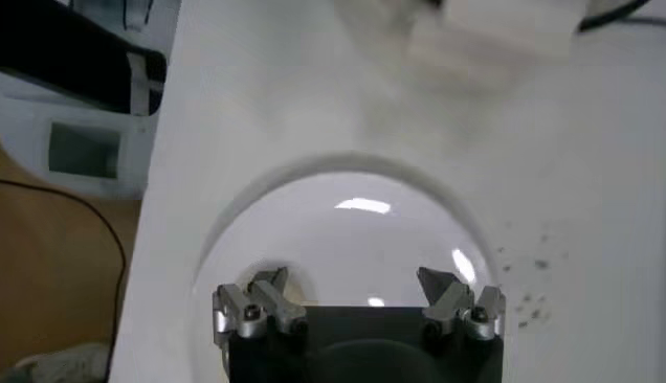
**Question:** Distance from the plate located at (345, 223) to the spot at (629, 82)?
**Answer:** approx. 0.382 meters

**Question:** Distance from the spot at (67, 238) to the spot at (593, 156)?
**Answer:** approx. 1.328 meters

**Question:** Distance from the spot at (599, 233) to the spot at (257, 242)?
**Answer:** approx. 0.385 meters

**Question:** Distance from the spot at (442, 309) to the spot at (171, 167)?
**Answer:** approx. 0.314 meters

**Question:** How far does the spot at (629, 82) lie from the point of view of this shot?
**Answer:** approx. 0.408 meters

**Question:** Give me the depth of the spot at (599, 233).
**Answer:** approx. 0.390 meters

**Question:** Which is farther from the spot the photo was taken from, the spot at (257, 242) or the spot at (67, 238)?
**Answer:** the spot at (67, 238)

